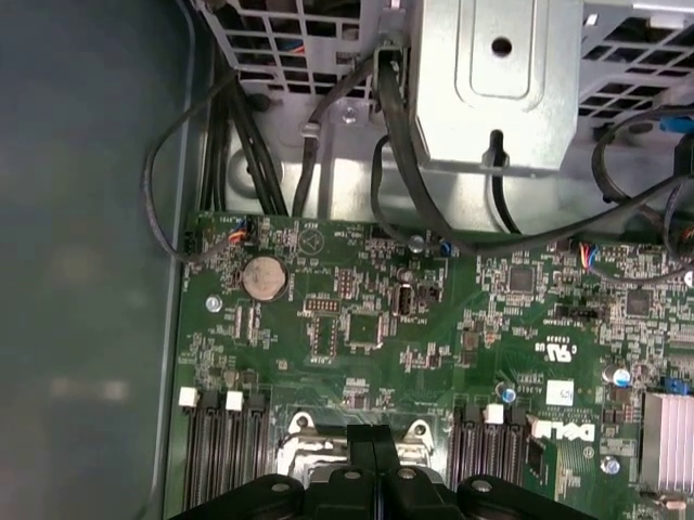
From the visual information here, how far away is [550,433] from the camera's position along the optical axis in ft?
0.60

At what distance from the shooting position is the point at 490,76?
12.6 cm

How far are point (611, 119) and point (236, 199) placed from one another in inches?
7.67

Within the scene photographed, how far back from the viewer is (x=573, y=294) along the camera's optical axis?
8.13 inches

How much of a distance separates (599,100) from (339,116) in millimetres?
122

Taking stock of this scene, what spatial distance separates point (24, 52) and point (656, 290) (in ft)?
0.85

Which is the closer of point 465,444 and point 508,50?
point 508,50

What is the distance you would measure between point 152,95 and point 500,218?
16.9cm

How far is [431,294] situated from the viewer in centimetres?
20.1

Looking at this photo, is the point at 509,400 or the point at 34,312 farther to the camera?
the point at 509,400

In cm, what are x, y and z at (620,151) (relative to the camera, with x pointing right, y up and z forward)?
(14.5, 6.0, 22.3)

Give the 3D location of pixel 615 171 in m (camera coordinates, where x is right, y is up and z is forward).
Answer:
(0.141, 0.049, 0.223)

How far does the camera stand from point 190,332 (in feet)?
0.67

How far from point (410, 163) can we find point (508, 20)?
0.05m

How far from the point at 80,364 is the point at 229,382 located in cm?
7.6

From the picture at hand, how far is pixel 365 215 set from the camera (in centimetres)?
21.9

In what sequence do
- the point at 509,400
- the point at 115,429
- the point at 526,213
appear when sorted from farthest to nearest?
the point at 526,213 → the point at 509,400 → the point at 115,429

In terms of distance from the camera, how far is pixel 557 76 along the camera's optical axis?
12.6cm

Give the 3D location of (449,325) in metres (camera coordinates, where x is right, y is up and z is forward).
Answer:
(0.050, -0.029, 0.205)

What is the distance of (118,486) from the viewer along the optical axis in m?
0.16

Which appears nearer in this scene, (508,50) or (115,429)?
(508,50)

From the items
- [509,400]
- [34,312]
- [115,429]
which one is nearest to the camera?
[34,312]

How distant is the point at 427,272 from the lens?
8.11 inches
